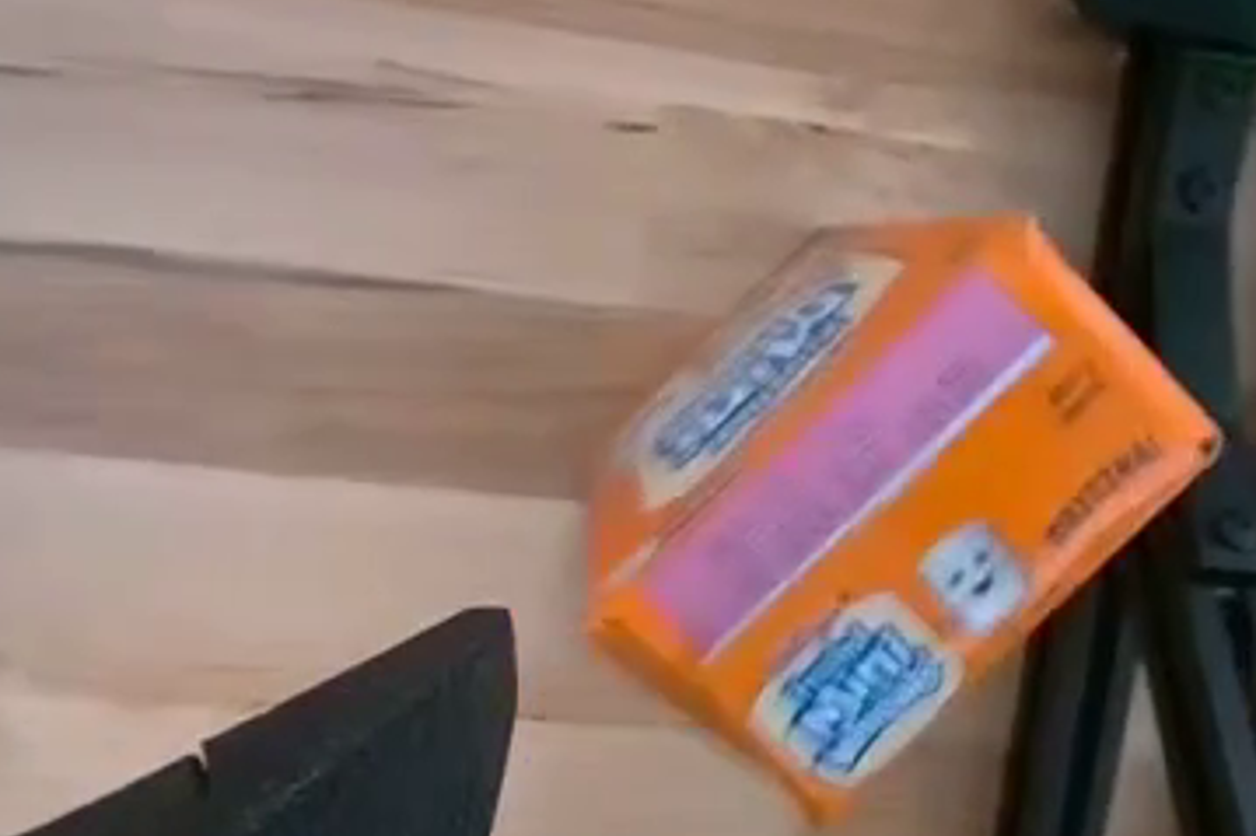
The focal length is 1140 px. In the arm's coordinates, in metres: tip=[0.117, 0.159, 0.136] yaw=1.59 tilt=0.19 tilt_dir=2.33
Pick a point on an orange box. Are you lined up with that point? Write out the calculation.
Orange box: pixel (921, 438)
Going straight down, the gripper lands at: (852, 565)
Offset right in the image: about 0.008 m
Offset up in the image: about 0.015 m
Image right, in the arm's axes = (cos(yaw), sin(yaw)) = (cos(1.59), sin(1.59)) = (-0.019, 1.000)
Image up, in the arm's axes = (-sin(yaw), cos(yaw)) = (-1.000, -0.019)
Move = offset right * image right + offset up * image up = 0.008 * (-0.019, 1.000) + 0.015 * (-1.000, -0.019) = (-0.015, 0.008) m
Goal = tip + move = (0.117, 0.159) + (-0.015, 0.008) = (0.102, 0.167) m
Distance to move = sqrt((-0.015)^2 + 0.008^2) = 0.017 m
Lined up (within 0.02 m)? 0.017 < 0.02, so yes
